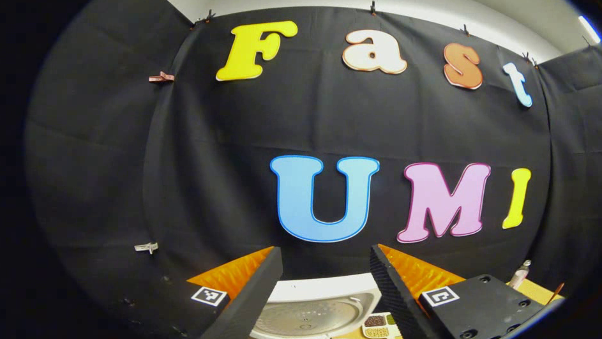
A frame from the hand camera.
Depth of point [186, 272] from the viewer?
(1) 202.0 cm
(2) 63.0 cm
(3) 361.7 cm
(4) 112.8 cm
2
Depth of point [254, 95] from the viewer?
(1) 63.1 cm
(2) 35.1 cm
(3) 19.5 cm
1
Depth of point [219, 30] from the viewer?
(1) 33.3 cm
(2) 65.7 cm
2
